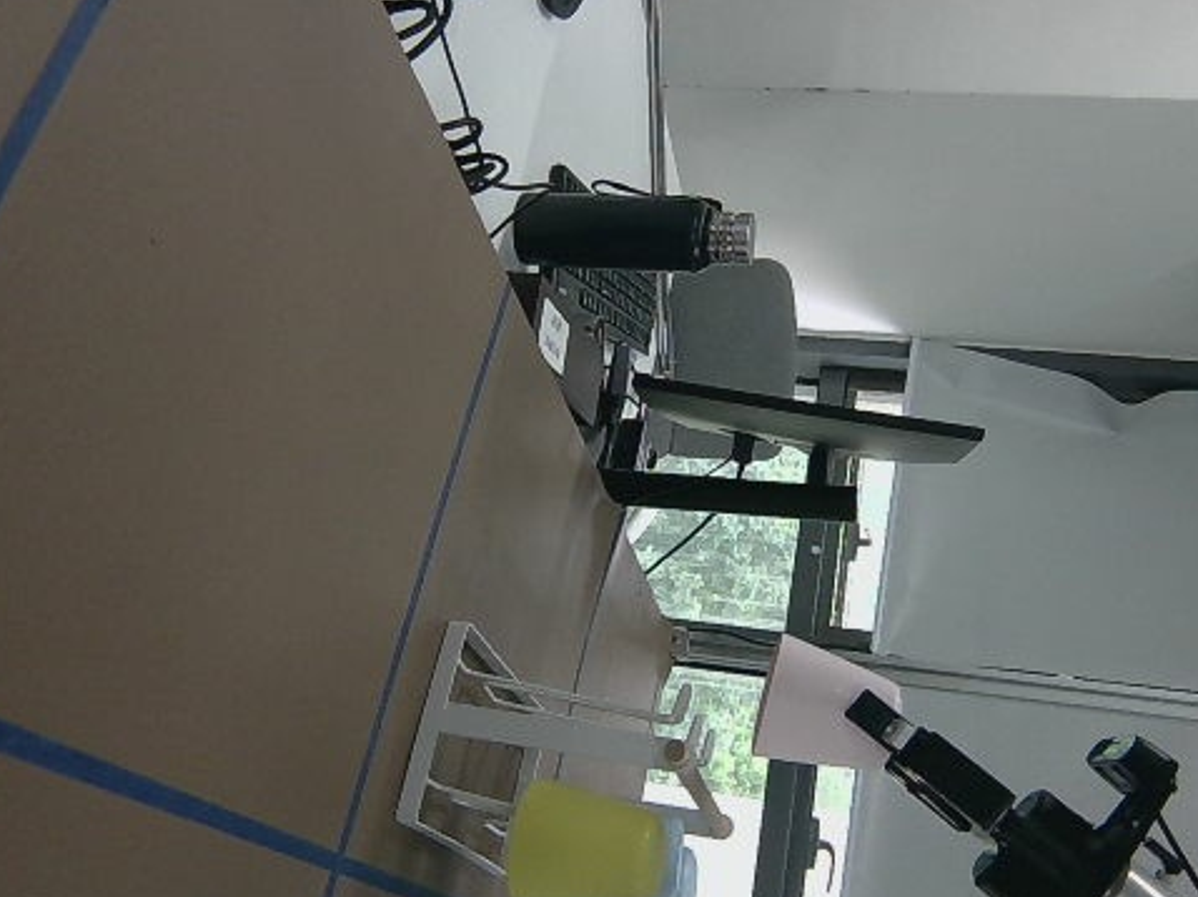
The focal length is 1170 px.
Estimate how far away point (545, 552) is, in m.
0.968
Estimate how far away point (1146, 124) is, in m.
2.278
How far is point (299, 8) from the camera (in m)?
0.535
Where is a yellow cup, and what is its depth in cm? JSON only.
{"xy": [585, 848], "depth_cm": 69.4}
